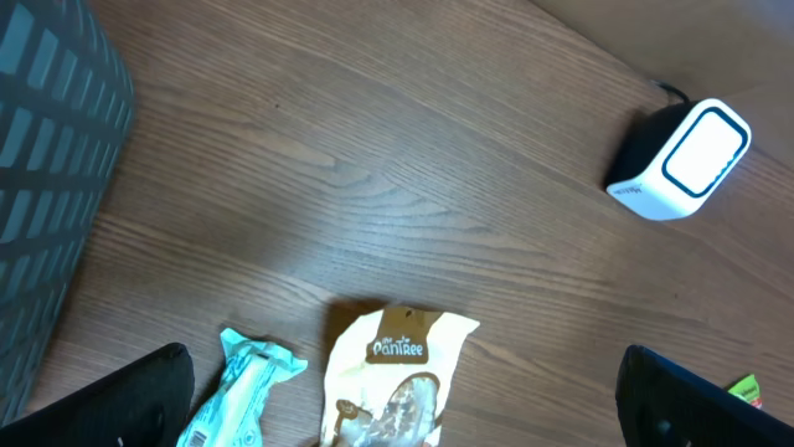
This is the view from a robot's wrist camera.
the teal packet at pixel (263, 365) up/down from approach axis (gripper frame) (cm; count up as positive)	-19.2
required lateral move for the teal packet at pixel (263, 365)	left
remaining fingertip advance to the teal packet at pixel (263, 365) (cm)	18.9
